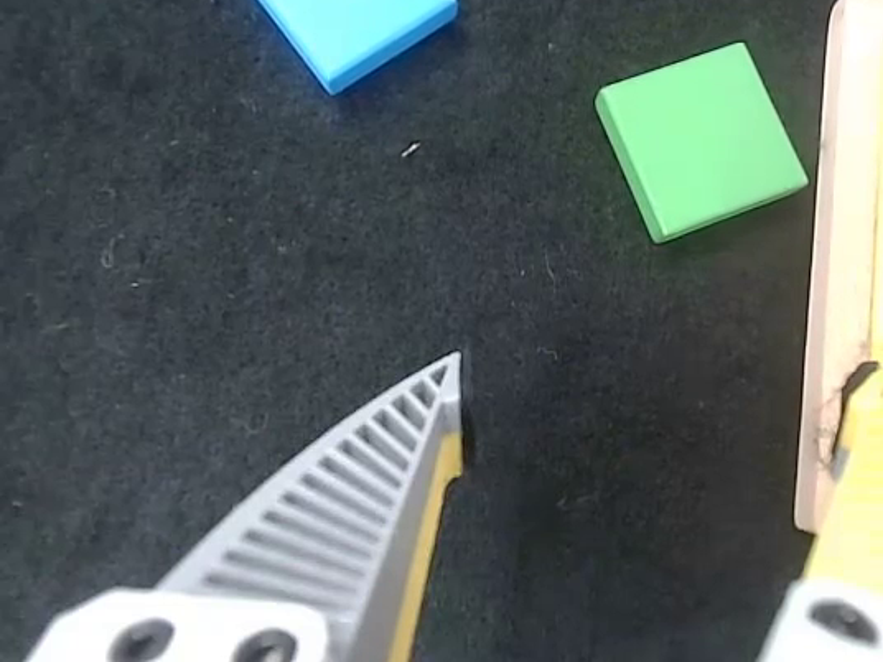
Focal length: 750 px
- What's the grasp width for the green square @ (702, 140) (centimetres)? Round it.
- Around 4 centimetres, I'd say.
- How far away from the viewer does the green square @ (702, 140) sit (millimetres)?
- Its depth is about 161 millimetres.
